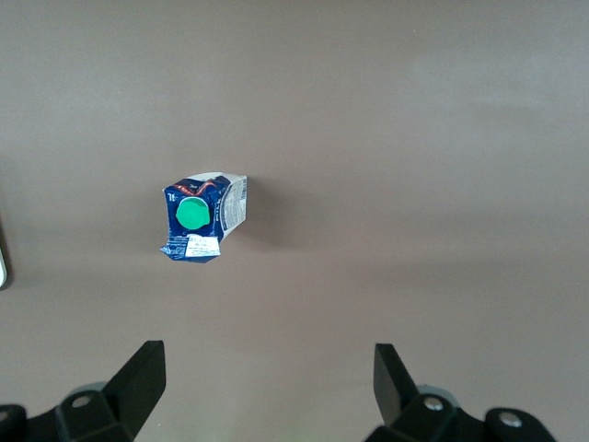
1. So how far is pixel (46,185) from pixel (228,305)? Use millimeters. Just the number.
340
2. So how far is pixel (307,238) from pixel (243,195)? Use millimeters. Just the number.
123
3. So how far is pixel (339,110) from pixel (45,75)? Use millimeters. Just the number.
429
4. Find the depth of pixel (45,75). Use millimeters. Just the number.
511
